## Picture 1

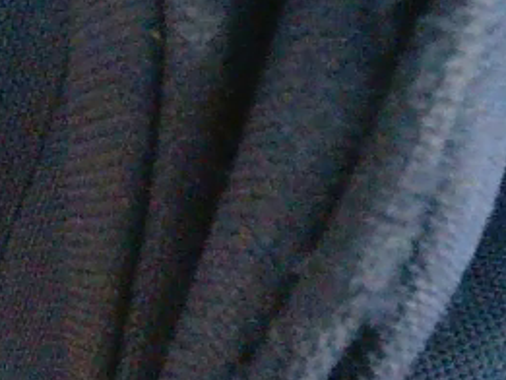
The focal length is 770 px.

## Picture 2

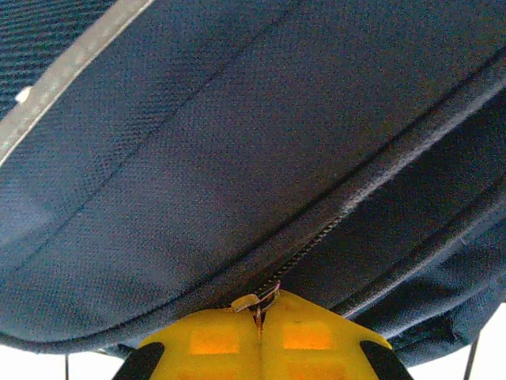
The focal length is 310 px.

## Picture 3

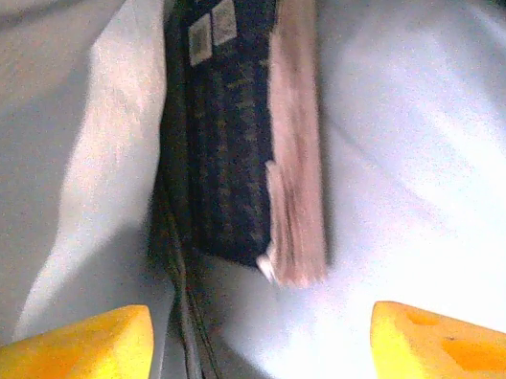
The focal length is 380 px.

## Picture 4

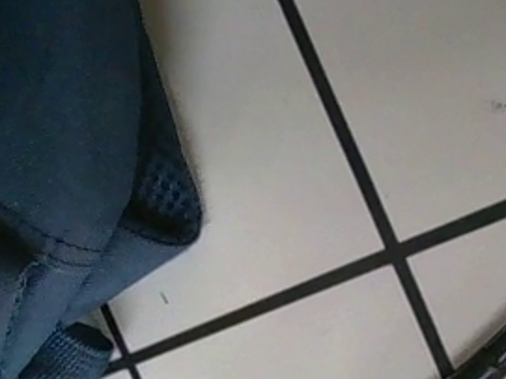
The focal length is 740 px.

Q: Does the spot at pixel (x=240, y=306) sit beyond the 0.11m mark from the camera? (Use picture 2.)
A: No.
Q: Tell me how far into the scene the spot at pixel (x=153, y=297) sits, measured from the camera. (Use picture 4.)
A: 0.222m.
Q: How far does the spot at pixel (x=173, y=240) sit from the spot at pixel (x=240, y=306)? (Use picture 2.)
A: 0.024m.
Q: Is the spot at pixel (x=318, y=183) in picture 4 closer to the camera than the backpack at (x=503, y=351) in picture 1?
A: No.
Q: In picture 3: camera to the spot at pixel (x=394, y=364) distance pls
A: 0.080m.
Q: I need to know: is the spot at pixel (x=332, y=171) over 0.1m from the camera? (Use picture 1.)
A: No.
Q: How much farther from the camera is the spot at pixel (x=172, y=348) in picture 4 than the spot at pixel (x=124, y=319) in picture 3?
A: 0.141m.
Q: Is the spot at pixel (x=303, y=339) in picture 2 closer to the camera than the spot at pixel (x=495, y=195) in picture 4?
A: Yes.
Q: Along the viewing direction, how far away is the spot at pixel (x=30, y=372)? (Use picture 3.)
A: 0.067m.
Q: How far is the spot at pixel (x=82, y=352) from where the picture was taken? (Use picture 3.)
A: 0.069m.
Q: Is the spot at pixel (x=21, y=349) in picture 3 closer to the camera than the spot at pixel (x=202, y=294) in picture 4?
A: Yes.
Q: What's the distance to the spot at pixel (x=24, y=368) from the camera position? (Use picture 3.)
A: 0.067m.
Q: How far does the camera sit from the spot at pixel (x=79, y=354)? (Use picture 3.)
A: 0.069m.
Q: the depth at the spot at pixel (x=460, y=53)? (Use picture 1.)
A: 0.067m.
